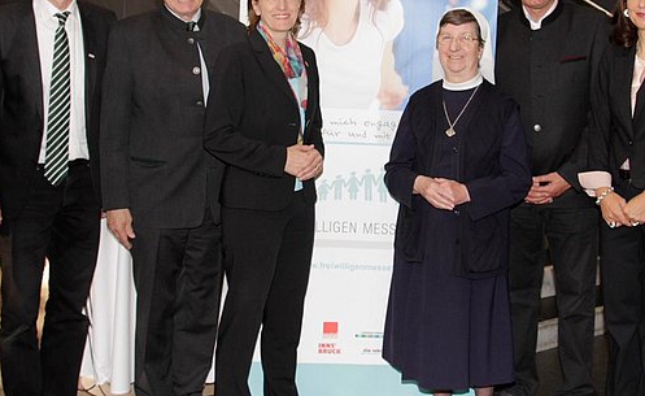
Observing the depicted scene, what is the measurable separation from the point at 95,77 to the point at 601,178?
1.87 metres

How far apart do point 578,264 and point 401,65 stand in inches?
42.1

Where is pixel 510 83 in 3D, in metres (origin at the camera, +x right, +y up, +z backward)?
(0.76, 0.46, -3.32)

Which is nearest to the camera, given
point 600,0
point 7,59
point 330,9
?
point 7,59

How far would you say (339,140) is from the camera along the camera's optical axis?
11.2 feet

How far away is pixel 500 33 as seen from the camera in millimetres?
3438

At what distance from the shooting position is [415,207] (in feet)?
10.0

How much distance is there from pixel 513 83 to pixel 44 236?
1888 millimetres

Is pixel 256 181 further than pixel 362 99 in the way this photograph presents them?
No

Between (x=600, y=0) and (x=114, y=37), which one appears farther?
(x=600, y=0)

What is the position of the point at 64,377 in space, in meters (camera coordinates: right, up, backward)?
(-0.98, -0.68, -3.13)

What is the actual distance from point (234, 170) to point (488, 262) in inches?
37.9

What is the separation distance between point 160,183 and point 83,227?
1.12ft

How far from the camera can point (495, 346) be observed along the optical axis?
10.0 ft

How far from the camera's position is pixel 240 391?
303 cm

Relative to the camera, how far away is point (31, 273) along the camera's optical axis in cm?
291

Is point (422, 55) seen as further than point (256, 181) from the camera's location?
Yes

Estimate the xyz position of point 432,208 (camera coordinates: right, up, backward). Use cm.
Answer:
(40, -4, -302)

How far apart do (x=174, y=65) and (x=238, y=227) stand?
2.05ft

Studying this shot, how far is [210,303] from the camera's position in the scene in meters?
3.16

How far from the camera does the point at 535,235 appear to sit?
3.37 m

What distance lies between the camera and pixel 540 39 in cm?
327

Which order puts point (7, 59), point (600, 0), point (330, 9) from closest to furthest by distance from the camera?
point (7, 59) < point (330, 9) < point (600, 0)
